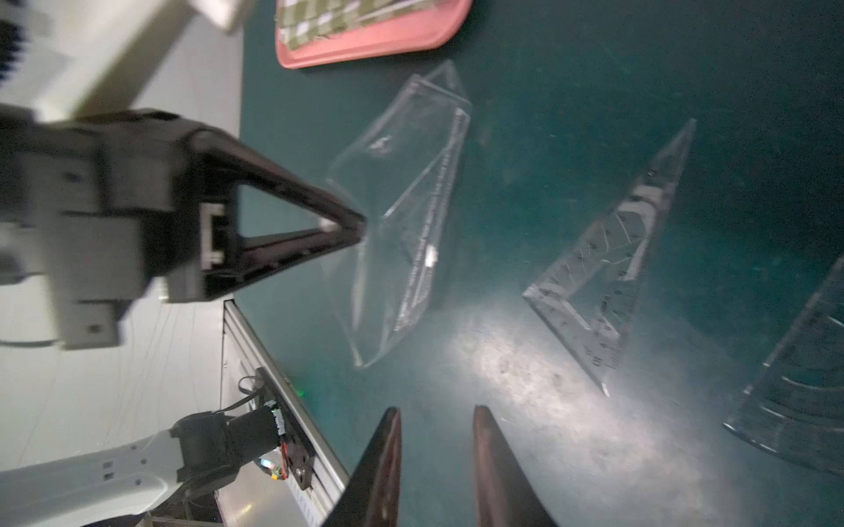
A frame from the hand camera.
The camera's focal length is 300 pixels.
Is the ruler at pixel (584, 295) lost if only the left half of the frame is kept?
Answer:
yes
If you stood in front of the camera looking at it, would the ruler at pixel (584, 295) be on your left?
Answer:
yes
